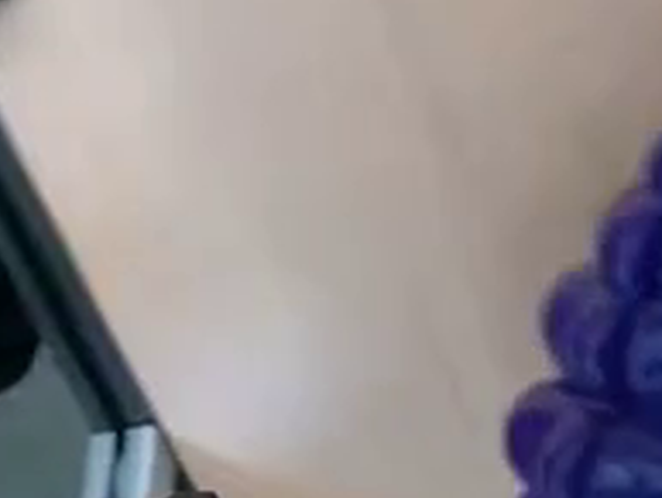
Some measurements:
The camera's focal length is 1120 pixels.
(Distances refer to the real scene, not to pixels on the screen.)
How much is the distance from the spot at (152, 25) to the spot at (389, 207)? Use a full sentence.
distance from the spot at (152, 25) to the spot at (389, 207) is roughly 0.045 metres

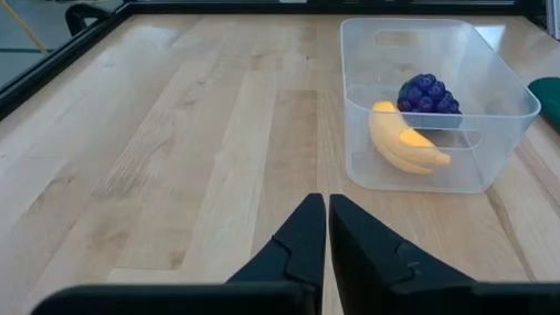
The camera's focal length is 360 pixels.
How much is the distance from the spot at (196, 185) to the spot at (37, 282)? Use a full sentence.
distance from the spot at (196, 185) to the spot at (37, 282) is roughly 0.126 metres

